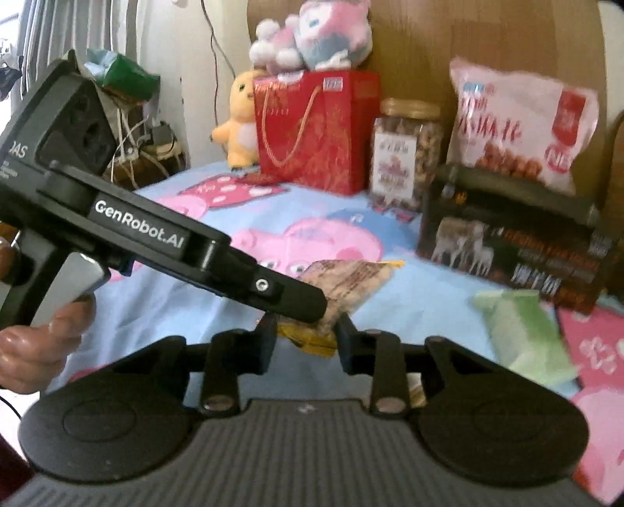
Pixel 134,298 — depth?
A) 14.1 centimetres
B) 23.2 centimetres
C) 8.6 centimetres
B
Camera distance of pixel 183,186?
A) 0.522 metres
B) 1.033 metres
A
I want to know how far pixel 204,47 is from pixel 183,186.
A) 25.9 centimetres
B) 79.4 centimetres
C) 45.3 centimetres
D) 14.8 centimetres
C
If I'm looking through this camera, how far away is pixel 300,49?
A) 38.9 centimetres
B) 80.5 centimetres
A
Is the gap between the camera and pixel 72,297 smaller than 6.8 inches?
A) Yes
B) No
A
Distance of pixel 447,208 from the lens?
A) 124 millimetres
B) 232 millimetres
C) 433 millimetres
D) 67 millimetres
B
